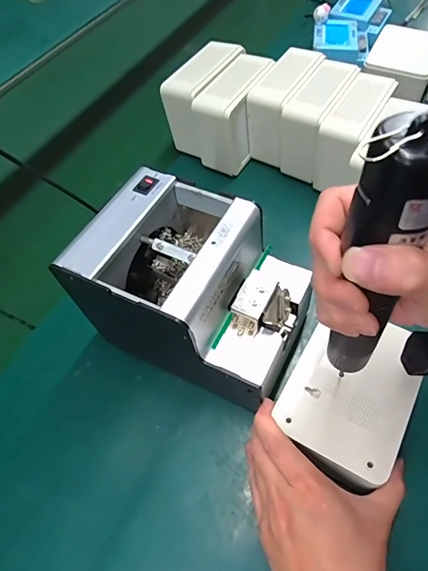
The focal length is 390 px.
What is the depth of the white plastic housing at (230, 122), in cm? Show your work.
Edges: (241, 54), (212, 169)
True size: about 16.8 cm
Apparent size = sqrt((241 - 212)^2 + (169 - 54)^2) = 119 px
Distance from the camera = focal length * true size / apparent size = 390 * 16.8 / 119 = 55.1 cm
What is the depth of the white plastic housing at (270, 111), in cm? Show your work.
Edges: (297, 48), (252, 158)
True size: about 17.0 cm
Apparent size = sqrt((297 - 252)^2 + (158 - 48)^2) = 119 px
Distance from the camera = focal length * true size / apparent size = 390 * 17.0 / 119 = 55.7 cm
